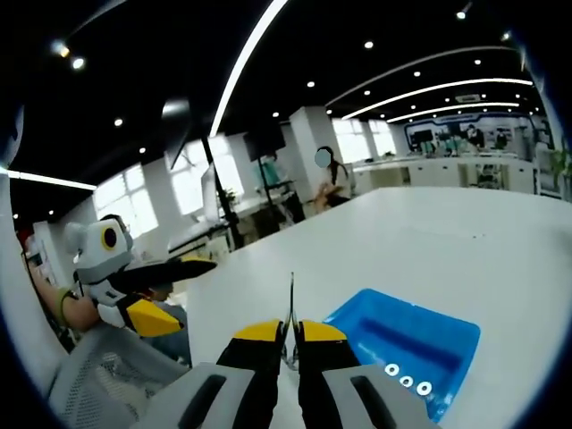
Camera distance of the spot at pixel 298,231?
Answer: 72.1 cm.
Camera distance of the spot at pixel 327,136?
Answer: 382.2 cm.
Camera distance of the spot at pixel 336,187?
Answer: 217.9 cm.
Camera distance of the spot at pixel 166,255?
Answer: 360.3 cm.
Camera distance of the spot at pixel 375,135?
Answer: 521.8 cm.
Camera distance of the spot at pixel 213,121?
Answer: 322.2 cm.
